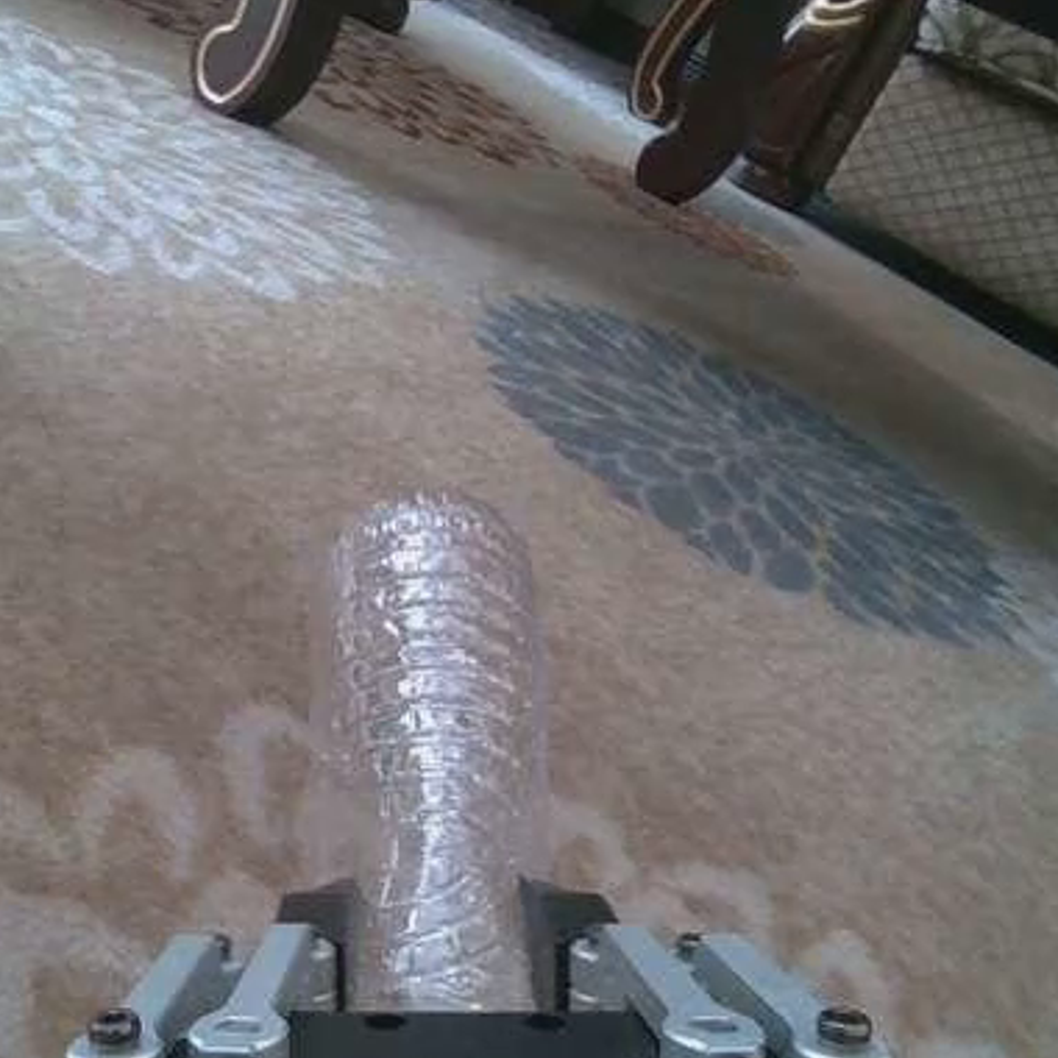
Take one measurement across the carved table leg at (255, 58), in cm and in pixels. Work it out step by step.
Real size ~ 10.5 cm
Edges: (193, 58), (327, 58)
Size in pixels = 327 - 193 = 134 px
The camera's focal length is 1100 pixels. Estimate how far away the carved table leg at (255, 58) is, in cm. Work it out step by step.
Distance = focal length * real size / size in pixels = 1100 * 10.5 / 134 = 86.2 cm
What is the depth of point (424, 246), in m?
0.77
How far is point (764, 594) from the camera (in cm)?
52.5
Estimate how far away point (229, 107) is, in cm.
83.8
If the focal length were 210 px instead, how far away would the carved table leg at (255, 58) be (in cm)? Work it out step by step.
Distance = focal length * real size / size in pixels = 210 * 10.5 / 134 = 16.5 cm
